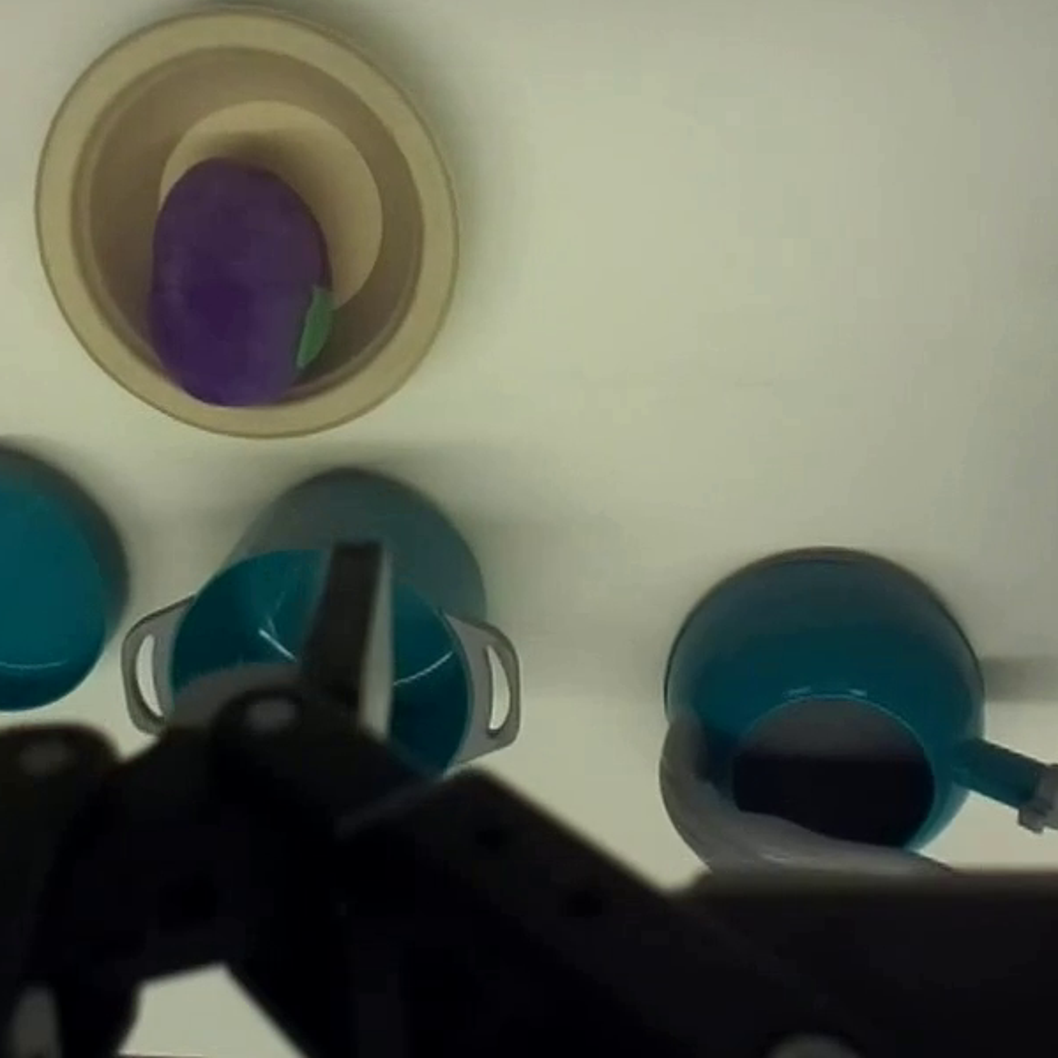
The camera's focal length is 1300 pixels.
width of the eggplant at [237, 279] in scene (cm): 6
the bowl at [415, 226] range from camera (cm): 47
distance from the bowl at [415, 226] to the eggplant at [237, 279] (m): 0.07
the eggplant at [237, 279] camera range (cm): 44
